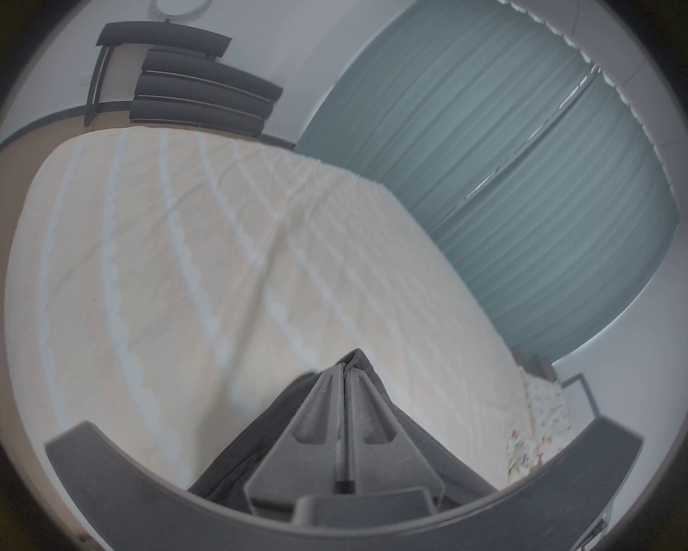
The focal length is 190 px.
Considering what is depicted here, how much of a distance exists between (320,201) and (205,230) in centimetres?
27.4

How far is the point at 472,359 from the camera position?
0.450 meters

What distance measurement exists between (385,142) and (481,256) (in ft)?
3.916

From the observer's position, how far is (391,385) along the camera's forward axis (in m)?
0.228

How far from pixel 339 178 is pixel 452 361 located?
650mm

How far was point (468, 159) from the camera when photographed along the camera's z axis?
3.471 feet

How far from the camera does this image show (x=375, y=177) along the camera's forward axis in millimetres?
1476

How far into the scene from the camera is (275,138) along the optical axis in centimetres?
159.7

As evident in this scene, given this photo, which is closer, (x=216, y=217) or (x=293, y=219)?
(x=216, y=217)

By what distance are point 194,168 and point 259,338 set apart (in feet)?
0.956

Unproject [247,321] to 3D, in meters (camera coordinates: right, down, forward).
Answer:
(-0.092, 0.043, 0.163)

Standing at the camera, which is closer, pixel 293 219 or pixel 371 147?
pixel 293 219

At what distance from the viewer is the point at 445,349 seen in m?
0.377

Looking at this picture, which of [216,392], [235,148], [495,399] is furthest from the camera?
[495,399]

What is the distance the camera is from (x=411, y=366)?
0.898 ft

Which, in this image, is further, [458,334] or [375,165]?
[375,165]

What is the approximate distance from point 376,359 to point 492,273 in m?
1.450

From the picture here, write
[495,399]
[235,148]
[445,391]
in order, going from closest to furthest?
[445,391], [235,148], [495,399]

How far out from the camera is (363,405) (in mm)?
61

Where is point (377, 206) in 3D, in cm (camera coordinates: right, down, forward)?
(13.1, -27.1, 69.9)

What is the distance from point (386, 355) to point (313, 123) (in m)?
2.176

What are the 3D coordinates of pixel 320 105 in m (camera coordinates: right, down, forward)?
(-0.239, -1.734, 1.479)

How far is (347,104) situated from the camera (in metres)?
1.358
